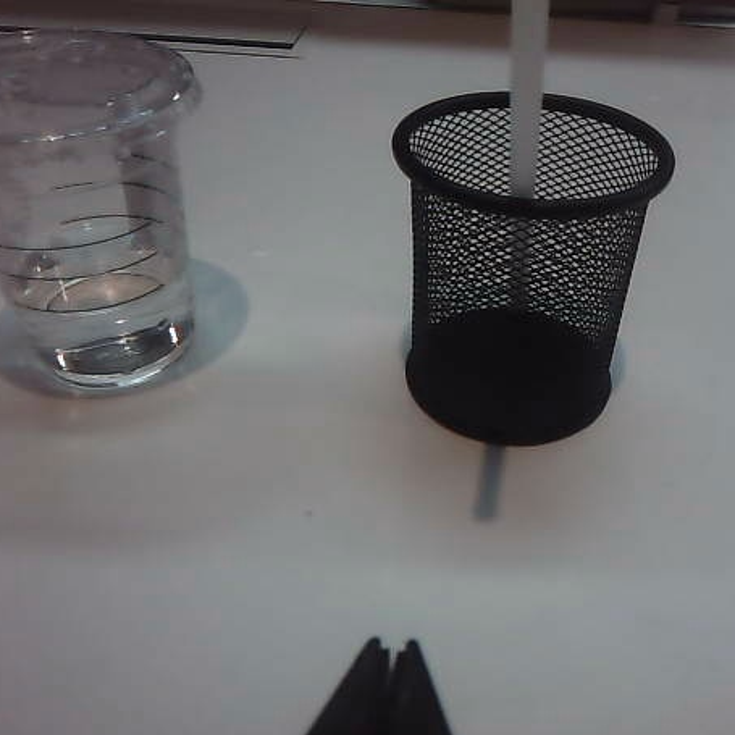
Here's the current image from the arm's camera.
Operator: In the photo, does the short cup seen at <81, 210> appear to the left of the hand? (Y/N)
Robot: Y
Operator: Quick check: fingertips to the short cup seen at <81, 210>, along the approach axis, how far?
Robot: 15.9 cm
